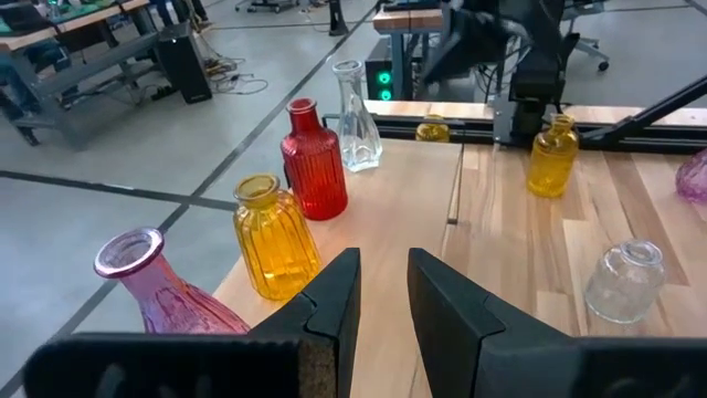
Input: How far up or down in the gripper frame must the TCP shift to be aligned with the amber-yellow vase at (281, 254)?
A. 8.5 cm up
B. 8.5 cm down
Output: B
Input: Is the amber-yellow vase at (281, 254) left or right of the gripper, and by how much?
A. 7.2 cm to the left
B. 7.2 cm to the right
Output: A
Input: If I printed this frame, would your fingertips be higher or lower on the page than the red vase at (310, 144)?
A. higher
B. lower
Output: B
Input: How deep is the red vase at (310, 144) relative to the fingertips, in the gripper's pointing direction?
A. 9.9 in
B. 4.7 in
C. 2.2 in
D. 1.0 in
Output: A
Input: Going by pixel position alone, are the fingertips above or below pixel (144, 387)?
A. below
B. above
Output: B
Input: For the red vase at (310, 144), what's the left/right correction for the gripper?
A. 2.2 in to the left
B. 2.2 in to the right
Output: A
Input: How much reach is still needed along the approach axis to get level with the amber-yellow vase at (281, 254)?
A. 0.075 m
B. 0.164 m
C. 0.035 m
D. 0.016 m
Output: B
